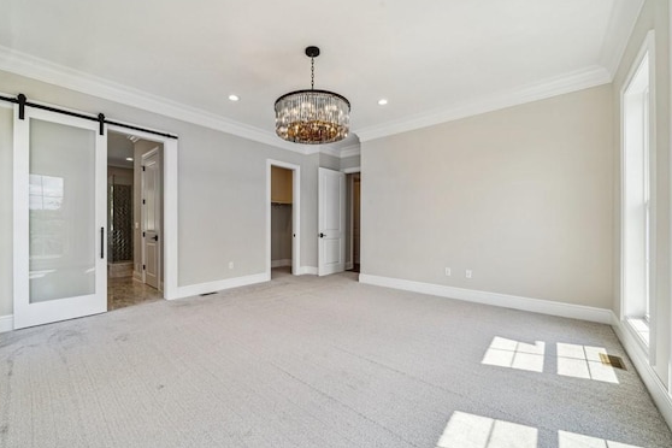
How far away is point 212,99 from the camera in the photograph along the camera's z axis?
403 centimetres

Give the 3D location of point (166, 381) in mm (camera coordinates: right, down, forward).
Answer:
(-1161, 1072, 2044)

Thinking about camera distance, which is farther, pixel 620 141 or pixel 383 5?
pixel 620 141

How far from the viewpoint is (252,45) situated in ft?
9.17

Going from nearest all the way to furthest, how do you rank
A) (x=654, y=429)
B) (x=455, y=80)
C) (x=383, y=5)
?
(x=654, y=429) → (x=383, y=5) → (x=455, y=80)

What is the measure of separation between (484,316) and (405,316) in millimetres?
915

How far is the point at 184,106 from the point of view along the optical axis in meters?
4.25

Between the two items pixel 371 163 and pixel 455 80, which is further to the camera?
pixel 371 163

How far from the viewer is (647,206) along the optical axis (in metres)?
2.97

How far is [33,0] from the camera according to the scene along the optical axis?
2189mm

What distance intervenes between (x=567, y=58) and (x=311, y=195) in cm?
437

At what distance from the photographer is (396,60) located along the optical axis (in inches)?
125

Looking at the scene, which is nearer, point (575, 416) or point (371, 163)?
point (575, 416)

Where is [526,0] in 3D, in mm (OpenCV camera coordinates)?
(1412, -1666, 2406)

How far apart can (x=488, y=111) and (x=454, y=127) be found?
452 mm

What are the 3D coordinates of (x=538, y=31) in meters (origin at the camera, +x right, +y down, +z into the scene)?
(1.75, -1.67, 2.81)

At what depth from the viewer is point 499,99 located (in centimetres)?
413

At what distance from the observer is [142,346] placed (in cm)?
260

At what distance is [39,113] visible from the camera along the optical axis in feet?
9.95

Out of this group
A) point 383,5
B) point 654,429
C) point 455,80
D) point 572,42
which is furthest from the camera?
point 455,80

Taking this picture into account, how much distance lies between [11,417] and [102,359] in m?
0.73

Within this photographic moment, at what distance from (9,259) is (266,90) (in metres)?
3.23

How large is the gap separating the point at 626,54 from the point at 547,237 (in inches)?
75.4
